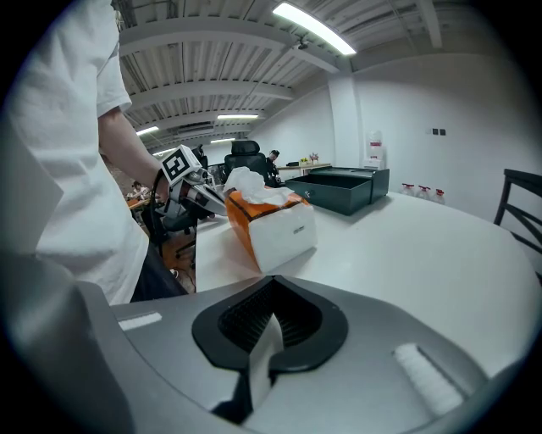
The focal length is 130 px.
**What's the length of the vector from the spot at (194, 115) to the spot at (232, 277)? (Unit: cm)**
Approximately 498.2 cm

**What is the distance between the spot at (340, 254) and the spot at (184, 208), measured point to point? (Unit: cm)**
Approximately 32.2 cm

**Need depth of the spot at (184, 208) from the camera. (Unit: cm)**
Approximately 26.6 cm

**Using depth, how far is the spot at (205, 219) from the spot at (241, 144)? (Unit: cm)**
Approximately 110.5 cm

